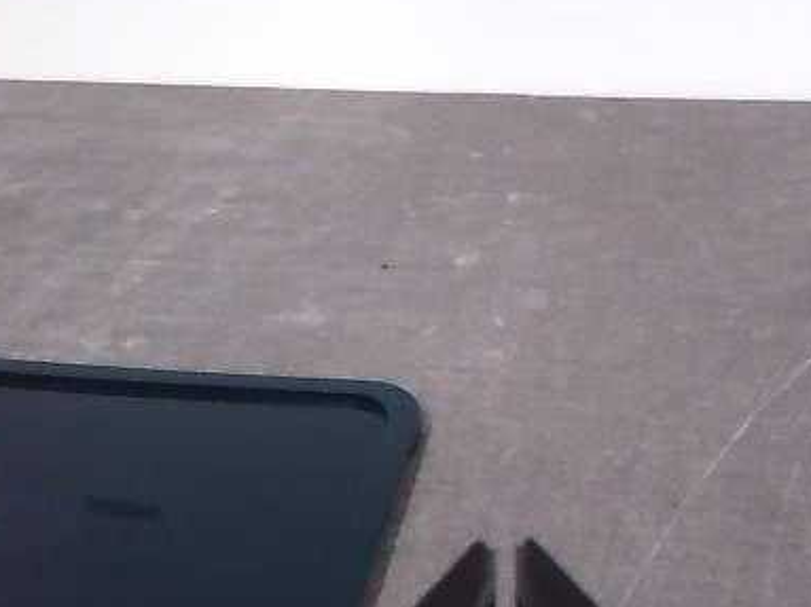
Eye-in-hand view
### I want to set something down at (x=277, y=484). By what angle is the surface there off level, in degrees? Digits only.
1

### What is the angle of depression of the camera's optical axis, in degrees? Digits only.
29

